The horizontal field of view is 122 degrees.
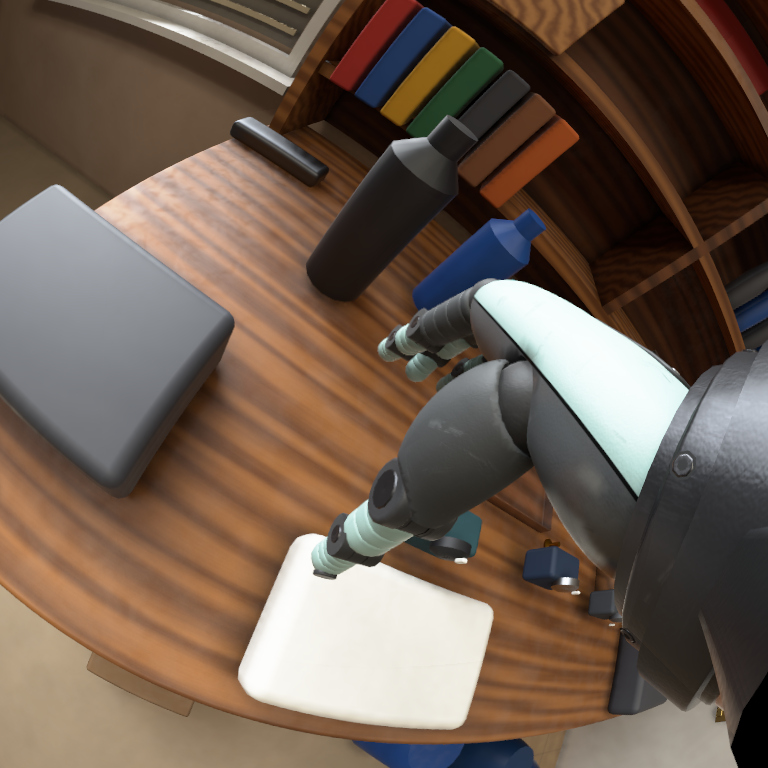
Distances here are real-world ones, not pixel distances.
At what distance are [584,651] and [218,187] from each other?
1116mm

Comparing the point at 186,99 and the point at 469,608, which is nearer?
the point at 469,608

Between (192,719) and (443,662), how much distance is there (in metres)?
1.045

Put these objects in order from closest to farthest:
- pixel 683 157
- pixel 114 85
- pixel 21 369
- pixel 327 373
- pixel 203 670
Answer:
pixel 21 369 → pixel 203 670 → pixel 327 373 → pixel 683 157 → pixel 114 85

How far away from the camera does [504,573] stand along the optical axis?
1.614ft

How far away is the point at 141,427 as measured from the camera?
230 mm

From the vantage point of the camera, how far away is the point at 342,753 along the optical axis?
2.678ft

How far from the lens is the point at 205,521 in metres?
0.305

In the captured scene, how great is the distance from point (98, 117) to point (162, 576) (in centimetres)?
174.4

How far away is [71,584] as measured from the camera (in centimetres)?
19.9

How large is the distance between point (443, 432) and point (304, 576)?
272mm

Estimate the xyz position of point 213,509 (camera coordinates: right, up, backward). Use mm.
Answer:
(-169, -124, -314)

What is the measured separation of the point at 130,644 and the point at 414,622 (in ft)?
0.930

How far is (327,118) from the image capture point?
2.530 feet

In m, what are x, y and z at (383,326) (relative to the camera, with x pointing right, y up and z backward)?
(-0.001, 0.090, -0.560)

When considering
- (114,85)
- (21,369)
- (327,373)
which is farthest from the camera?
(114,85)

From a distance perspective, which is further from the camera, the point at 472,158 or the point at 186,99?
the point at 186,99

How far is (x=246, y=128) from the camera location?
1.732ft

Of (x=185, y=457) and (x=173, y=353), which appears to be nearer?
(x=173, y=353)

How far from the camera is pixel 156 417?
243mm

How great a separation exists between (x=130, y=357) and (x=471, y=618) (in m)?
0.445

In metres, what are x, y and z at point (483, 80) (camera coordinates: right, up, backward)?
(0.164, 0.501, -0.430)

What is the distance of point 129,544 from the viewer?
25.1 centimetres
